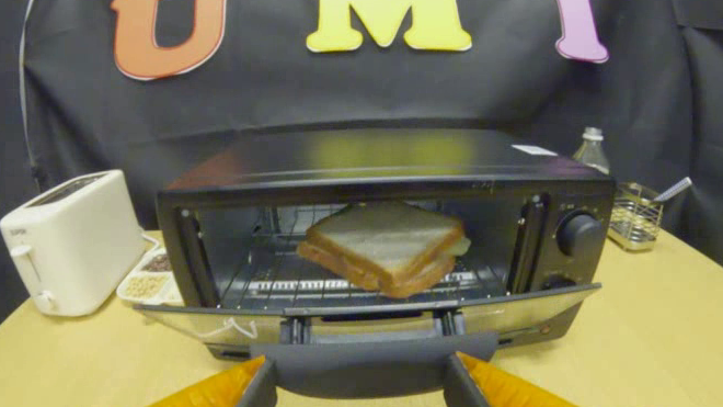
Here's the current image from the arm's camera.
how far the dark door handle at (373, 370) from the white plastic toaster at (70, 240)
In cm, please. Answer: 38.8 cm
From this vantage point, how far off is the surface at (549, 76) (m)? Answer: 0.657 m
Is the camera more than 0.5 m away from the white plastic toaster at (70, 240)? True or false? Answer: false
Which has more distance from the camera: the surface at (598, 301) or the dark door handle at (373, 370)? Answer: the surface at (598, 301)
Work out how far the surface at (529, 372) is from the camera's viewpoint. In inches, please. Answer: 9.7 in
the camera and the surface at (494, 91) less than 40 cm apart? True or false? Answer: false
